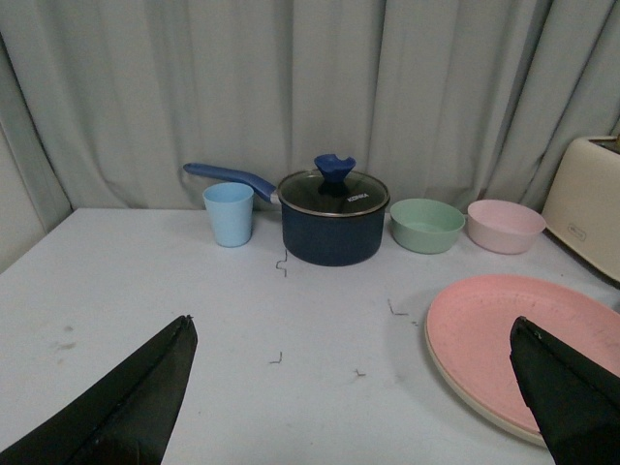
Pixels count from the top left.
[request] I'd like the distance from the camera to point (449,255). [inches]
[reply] 23.9 in
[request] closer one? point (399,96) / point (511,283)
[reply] Point (511,283)
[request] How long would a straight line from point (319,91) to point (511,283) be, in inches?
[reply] 14.8 in
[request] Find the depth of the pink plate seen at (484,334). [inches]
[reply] 17.4 in
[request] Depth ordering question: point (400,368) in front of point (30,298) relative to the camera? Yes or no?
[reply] Yes
